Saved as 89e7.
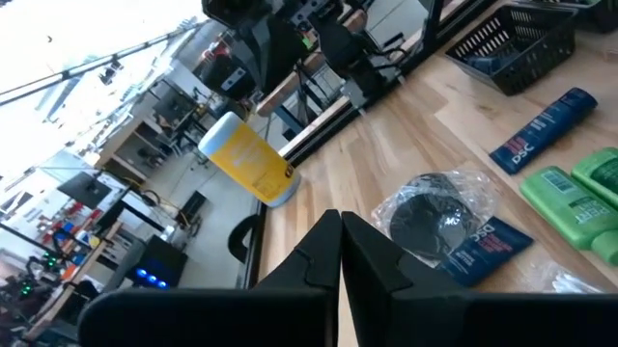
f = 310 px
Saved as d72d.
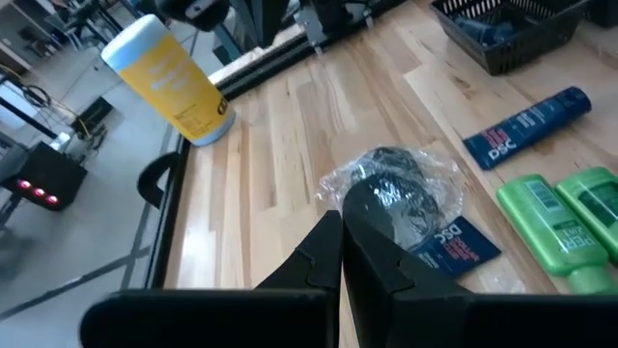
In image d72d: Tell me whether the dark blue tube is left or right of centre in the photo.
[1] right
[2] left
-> 1
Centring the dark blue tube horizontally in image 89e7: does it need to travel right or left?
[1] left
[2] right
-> 1
